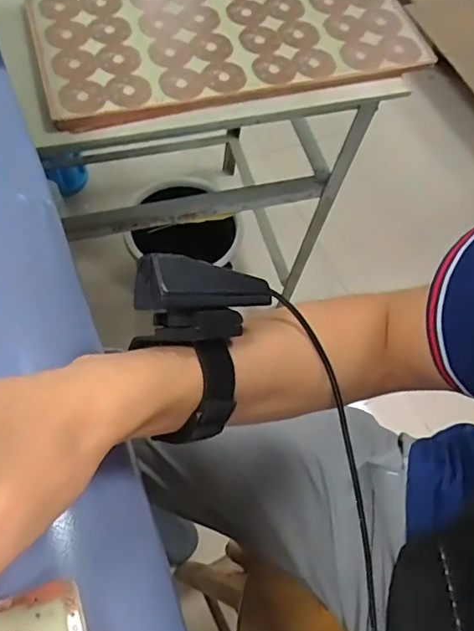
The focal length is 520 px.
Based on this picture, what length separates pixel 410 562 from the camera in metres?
0.39

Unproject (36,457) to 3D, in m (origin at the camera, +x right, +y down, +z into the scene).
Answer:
(-0.075, 0.053, 0.189)

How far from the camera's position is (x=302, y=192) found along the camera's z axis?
0.89 meters

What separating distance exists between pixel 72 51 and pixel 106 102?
3.86 inches

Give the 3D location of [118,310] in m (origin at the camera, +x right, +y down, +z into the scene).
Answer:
(-0.357, -0.014, 1.526)

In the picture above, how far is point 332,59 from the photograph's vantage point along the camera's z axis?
0.70 m

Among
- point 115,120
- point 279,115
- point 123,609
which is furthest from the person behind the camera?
point 279,115

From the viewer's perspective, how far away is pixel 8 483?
0.590 feet

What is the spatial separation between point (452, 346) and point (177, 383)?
0.494 ft

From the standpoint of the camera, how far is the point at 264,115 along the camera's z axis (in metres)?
0.67

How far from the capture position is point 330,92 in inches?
27.05

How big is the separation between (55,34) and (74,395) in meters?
0.61

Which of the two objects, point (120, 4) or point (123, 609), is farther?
point (120, 4)

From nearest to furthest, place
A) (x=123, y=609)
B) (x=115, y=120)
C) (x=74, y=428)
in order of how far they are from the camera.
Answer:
(x=74, y=428)
(x=123, y=609)
(x=115, y=120)

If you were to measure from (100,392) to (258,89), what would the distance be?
0.55 m

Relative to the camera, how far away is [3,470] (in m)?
0.18

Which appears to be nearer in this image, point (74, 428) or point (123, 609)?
point (74, 428)

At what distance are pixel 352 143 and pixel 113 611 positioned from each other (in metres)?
0.74

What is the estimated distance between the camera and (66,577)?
0.22 meters

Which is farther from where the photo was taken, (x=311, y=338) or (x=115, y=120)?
(x=115, y=120)

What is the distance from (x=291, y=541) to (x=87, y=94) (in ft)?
1.80

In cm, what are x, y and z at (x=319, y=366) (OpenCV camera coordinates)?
(4.8, 3.0, 30.9)

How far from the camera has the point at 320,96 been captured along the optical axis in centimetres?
68.6
